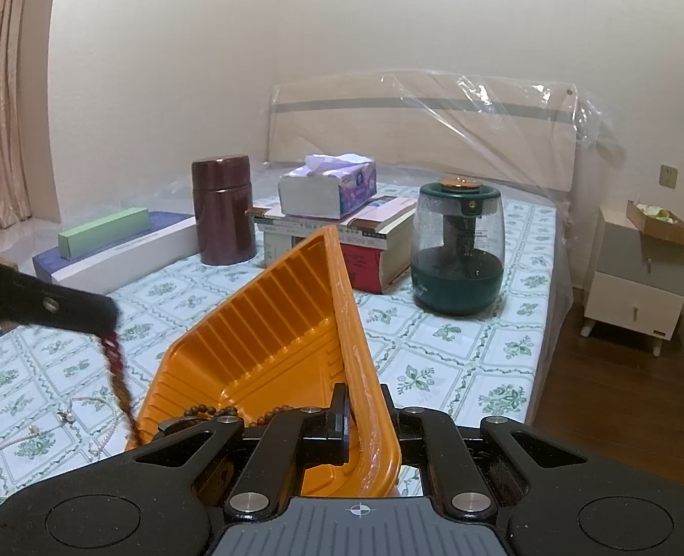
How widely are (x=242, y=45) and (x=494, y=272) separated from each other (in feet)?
5.966

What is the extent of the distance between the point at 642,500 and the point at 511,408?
28.3 cm

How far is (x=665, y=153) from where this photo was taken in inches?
42.21

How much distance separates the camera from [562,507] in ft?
0.151

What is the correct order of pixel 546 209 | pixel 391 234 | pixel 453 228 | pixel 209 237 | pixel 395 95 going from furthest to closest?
pixel 395 95, pixel 546 209, pixel 209 237, pixel 391 234, pixel 453 228

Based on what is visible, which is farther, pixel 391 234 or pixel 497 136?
pixel 497 136

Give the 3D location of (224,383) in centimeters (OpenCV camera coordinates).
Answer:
(-11.5, 10.1, 34.5)

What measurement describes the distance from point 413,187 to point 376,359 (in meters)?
1.024

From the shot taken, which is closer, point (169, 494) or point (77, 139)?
point (169, 494)

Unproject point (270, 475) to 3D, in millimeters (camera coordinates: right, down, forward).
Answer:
(-14, 36, 63)

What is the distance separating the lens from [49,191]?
44.77 inches

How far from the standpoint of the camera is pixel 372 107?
164.4cm

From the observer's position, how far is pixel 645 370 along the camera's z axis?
103.6 cm

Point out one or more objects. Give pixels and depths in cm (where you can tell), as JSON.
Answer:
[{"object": "tilted orange tray", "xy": [280, 327], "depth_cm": 33.4}, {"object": "dark bead strand", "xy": [116, 362]}]

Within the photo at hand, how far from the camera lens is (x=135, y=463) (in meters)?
0.061

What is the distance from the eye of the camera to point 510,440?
0.072 m

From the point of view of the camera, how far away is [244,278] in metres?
0.577

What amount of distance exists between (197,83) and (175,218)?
1.123m
